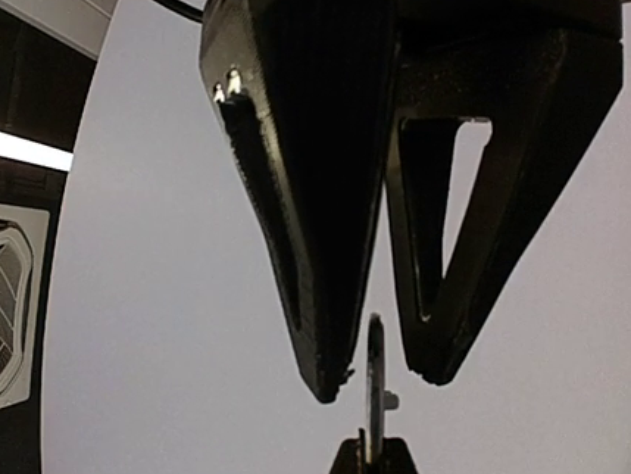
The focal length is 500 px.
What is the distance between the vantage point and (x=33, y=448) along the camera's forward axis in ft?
6.96

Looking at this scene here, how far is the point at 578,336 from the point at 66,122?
8.197ft

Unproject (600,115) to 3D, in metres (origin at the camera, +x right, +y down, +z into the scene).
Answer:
(0.052, -0.022, 0.078)

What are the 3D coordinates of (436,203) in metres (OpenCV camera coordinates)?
(0.029, -0.008, 0.118)

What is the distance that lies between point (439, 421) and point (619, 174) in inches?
15.88

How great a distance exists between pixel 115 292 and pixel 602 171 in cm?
72.6

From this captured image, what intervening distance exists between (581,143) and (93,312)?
795 mm

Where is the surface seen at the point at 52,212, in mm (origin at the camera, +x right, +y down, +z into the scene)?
(-1288, -97, 2198)

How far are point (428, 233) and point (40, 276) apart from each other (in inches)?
96.67

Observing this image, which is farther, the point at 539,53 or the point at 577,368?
the point at 577,368

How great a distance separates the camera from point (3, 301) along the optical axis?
192.4 cm

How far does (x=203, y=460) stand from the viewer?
2.276 ft

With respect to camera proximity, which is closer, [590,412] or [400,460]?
[400,460]

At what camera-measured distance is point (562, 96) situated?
0.07 m

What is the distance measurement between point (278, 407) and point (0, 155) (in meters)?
1.73

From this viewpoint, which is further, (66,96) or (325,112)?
(66,96)

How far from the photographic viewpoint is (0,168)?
1877 millimetres

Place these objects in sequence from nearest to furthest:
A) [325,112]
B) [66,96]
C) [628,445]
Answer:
[325,112] → [628,445] → [66,96]

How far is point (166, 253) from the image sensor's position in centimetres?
71.5

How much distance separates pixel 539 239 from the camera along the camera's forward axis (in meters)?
0.58

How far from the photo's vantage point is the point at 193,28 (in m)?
0.72

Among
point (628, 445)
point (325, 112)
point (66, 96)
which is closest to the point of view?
point (325, 112)

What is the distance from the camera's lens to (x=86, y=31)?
1.98 meters
